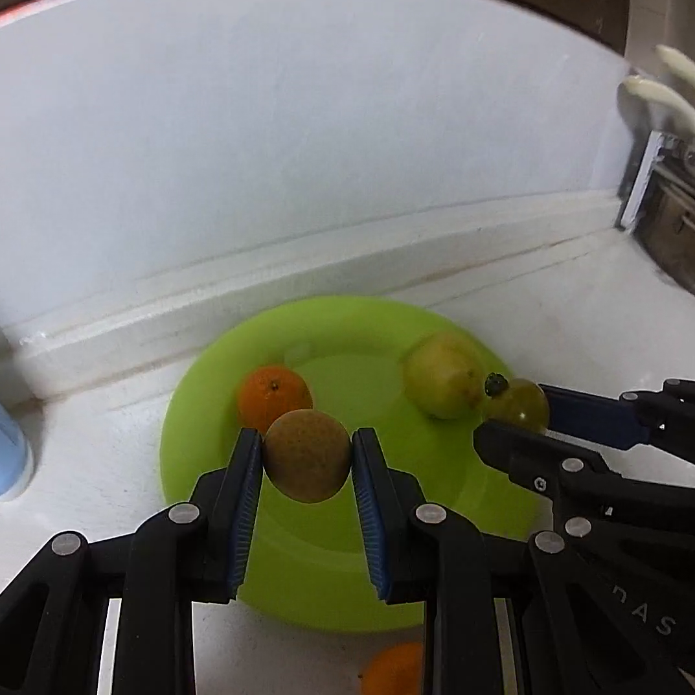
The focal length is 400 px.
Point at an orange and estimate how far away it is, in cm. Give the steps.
Location: (269, 394)
Endpoints: (238, 414), (301, 378)
Size in the image = sqrt((301 - 238)**2 + (414 - 378)**2) = 73 px
True size ~ 4.0 cm
Depth = focal length * true size / size in the image = 400 * 4.0 / 73 = 21.9 cm
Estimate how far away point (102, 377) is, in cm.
26.1
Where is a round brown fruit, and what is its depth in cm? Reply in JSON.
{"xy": [305, 443], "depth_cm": 11.1}
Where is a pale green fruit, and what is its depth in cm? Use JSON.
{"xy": [442, 370], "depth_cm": 20.7}
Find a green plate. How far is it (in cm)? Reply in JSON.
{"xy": [305, 574], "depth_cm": 16.5}
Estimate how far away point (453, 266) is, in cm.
34.2
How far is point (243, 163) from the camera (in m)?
0.222
